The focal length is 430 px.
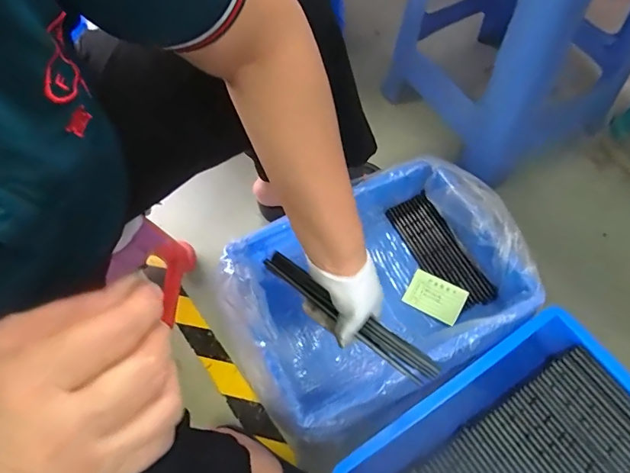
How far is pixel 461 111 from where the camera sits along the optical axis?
824 mm

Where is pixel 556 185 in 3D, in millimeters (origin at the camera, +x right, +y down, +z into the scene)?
(457, -96, 822)

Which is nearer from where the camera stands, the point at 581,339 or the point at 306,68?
the point at 306,68

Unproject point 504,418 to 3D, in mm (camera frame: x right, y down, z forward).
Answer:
(255, 245, 584)

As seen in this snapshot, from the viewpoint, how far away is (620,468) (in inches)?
21.39

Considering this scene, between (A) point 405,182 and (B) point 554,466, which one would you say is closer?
(B) point 554,466

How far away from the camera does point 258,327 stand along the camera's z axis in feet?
2.055

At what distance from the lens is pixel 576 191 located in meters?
0.817

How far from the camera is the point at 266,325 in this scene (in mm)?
631

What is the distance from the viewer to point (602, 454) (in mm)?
552

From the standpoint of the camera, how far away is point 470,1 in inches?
36.60

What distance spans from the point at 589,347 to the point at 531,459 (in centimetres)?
17.3

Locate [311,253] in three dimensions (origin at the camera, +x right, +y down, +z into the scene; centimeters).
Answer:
(-0.3, 1.7, 42.4)

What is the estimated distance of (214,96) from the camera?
538 millimetres

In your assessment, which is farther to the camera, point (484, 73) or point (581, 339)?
point (484, 73)

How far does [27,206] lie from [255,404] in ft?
1.819

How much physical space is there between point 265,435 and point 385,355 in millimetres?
300

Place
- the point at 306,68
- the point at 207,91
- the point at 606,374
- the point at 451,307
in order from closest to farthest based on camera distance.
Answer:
the point at 306,68
the point at 207,91
the point at 606,374
the point at 451,307

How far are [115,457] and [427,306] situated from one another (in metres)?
0.614

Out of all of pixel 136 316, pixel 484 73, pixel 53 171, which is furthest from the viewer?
pixel 484 73

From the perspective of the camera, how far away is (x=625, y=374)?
0.585m

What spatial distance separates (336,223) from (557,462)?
45.0cm

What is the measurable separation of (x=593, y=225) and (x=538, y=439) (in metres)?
0.413
